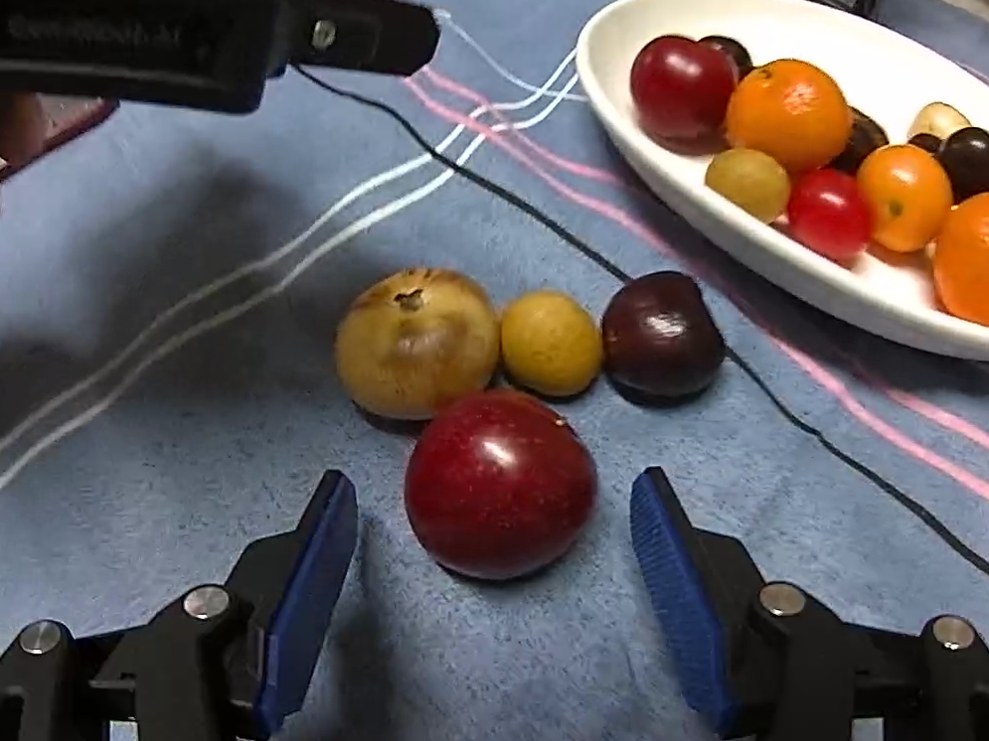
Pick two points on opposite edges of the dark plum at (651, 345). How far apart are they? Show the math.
Physical size ≈ 3.1 cm
Endpoints: (603, 367), (713, 317)
Size in pixels = √((713 - 603)² + (367 - 317)²) = 121 px
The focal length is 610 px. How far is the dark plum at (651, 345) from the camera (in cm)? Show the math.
Depth = focal length × physical size / size in pixels = 610 × 3.1 / 121 = 15.6 cm
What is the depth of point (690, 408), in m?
0.153
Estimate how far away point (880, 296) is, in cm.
13.2
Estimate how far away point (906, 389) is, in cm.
15.4
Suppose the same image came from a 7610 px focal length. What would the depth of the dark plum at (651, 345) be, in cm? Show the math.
Depth = focal length × physical size / size in pixels = 7610 × 3.1 / 121 = 195.0 cm
